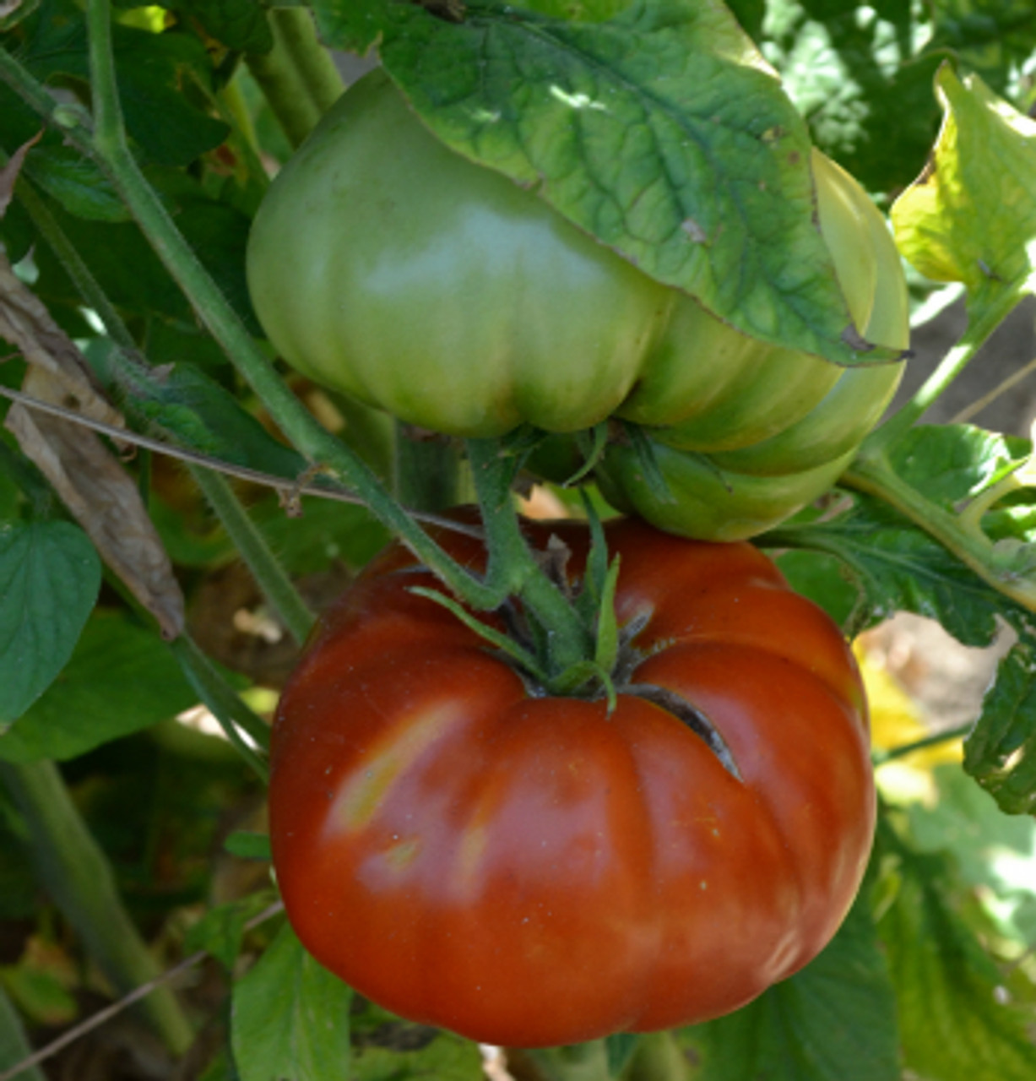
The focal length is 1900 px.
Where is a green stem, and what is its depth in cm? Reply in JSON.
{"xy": [205, 479], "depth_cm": 34.2}
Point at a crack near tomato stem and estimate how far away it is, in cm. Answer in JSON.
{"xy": [687, 719], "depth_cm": 30.6}
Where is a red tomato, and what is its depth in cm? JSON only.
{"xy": [572, 801], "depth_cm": 28.8}
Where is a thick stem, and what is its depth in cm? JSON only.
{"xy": [523, 562], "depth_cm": 30.4}
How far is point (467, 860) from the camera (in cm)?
29.0
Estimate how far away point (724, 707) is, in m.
0.30
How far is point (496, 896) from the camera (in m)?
0.29
